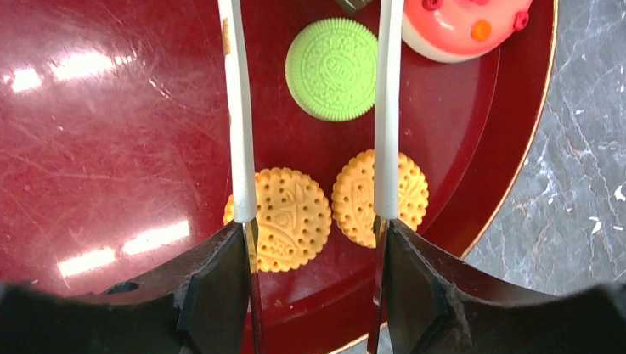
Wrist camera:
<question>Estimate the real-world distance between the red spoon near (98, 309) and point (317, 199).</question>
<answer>I don't see a red spoon.</answer>
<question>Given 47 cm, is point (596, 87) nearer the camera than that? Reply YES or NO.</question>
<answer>YES.</answer>
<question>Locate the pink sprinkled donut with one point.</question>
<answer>(471, 10)</answer>
